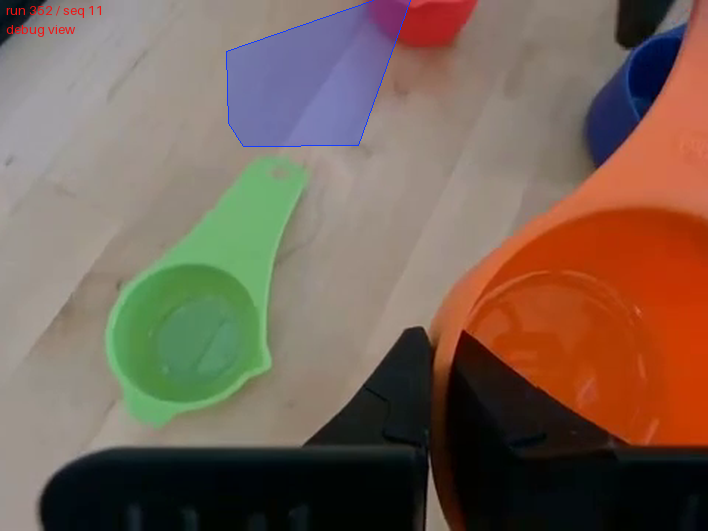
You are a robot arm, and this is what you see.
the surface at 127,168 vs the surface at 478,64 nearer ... The surface at 127,168
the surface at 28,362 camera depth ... 22.9 cm
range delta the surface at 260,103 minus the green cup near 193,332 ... 4.2 cm
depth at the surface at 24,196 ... 25.0 cm
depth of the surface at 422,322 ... 25.6 cm
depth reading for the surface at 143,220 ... 25.4 cm
